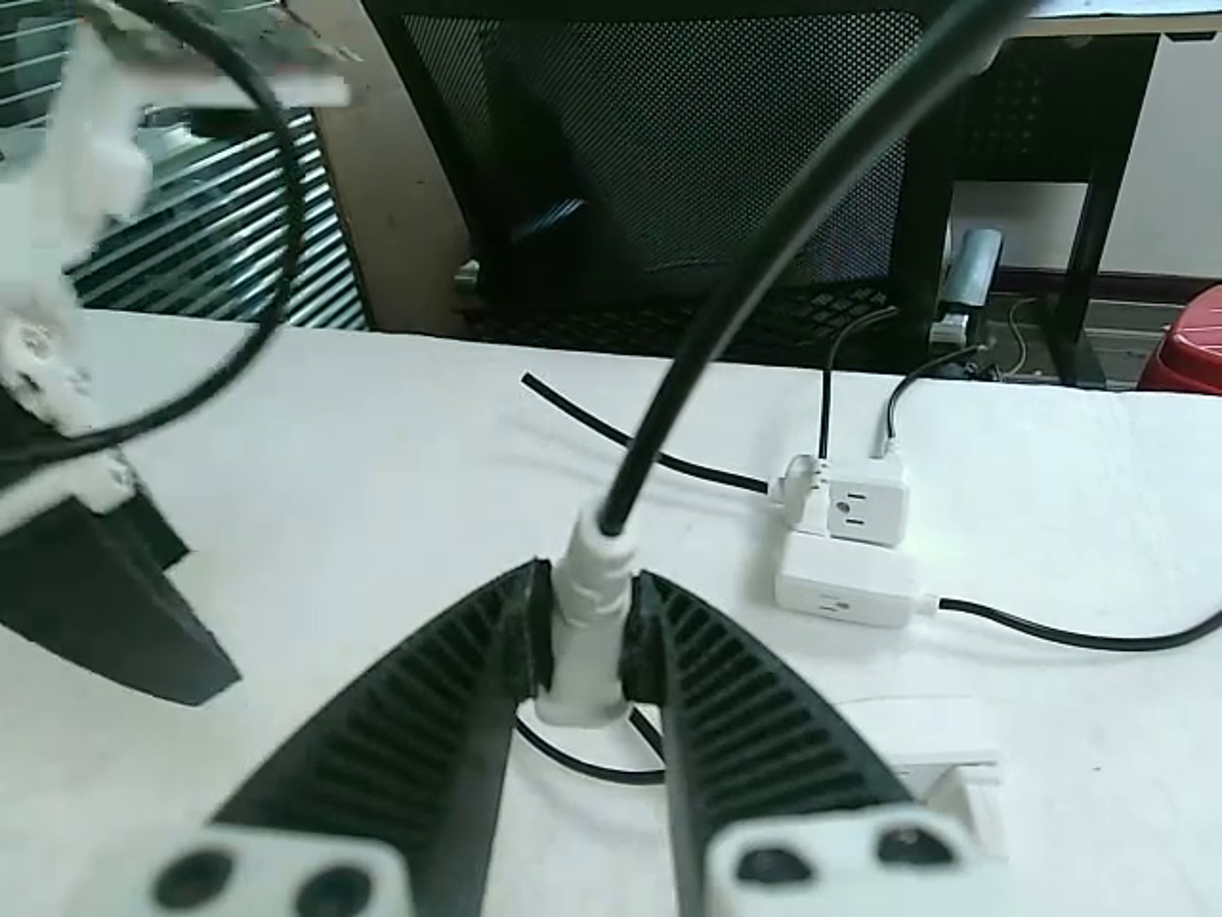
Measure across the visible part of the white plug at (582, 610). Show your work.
Real span ≈ 1.1 cm
Opposite edges: (552, 610), (628, 612)
Apparent span = √((628 - 552)² + (612 - 610)²) = 76 px
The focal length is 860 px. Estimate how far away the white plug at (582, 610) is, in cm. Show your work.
Depth = focal length · real span / apparent span = 860 · 1.1 / 76 = 12.4 cm
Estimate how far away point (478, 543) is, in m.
0.364
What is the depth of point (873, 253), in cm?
70.0
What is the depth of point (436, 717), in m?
0.097
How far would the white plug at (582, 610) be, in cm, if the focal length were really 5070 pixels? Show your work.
Depth = focal length · real span / apparent span = 5070 · 1.1 / 76 = 73.4 cm
